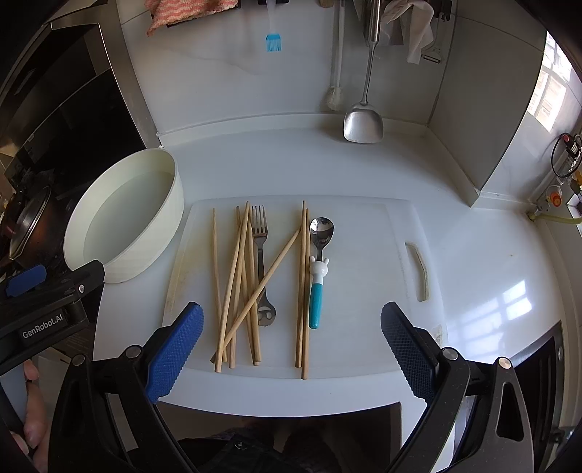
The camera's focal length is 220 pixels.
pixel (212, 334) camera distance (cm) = 25.7
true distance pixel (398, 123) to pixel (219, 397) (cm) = 68.6
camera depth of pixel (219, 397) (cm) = 21.9
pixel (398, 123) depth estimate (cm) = 47.9
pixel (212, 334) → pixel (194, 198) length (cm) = 25.5
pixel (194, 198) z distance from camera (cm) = 38.5
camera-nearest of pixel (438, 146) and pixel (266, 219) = pixel (266, 219)
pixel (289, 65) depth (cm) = 37.0
